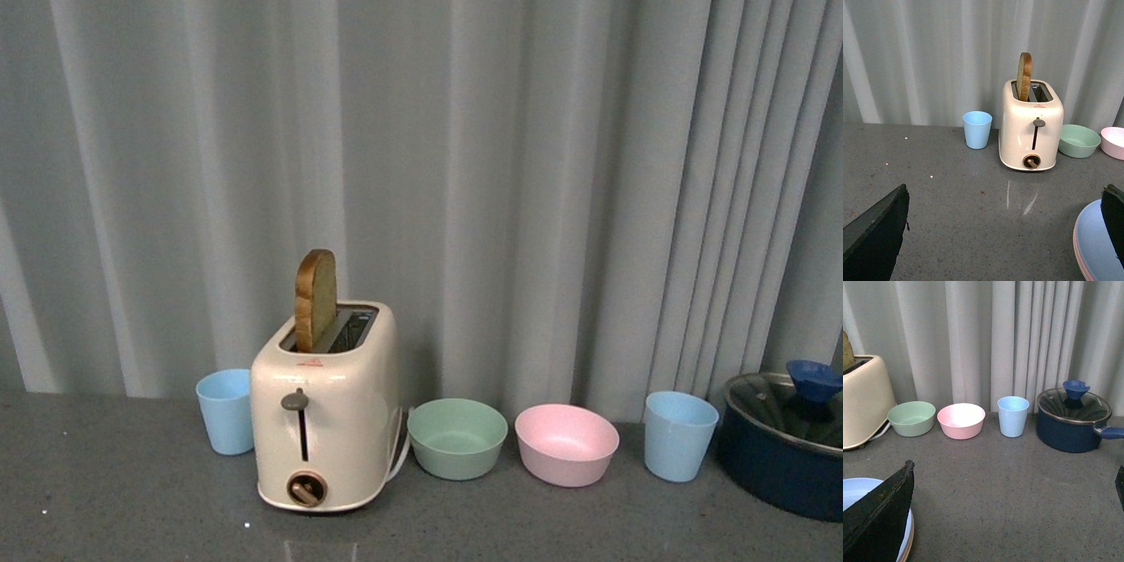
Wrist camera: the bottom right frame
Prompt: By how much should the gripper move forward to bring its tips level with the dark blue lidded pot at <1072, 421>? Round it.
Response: about 14 in

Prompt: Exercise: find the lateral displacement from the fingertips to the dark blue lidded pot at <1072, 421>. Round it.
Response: right by 6 in

